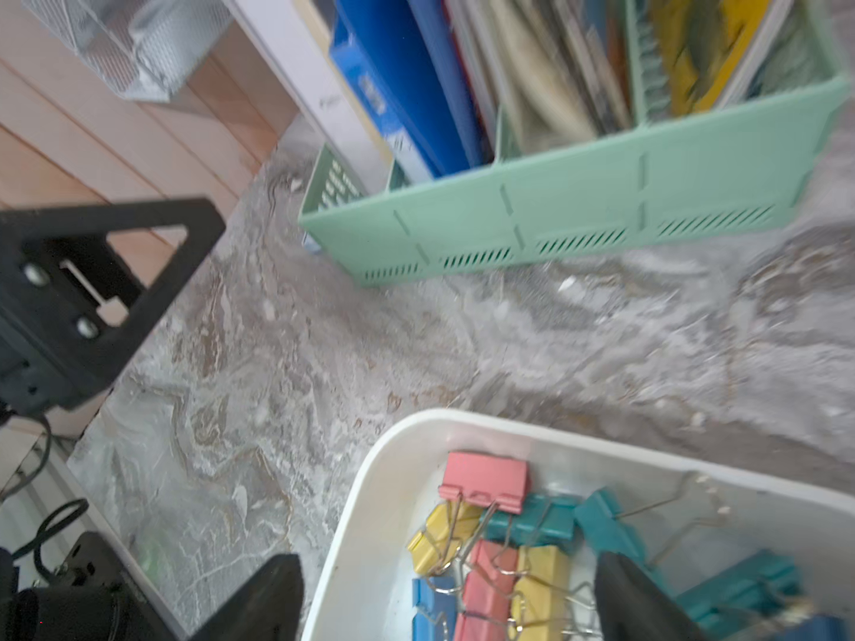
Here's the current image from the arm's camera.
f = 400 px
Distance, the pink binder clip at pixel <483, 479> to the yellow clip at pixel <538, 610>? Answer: I'd say 65 mm.
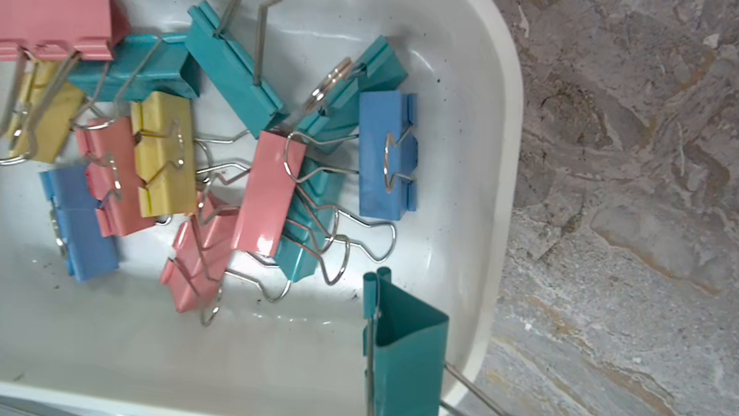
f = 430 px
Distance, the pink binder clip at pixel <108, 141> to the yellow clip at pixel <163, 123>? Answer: I'd say 28 mm.
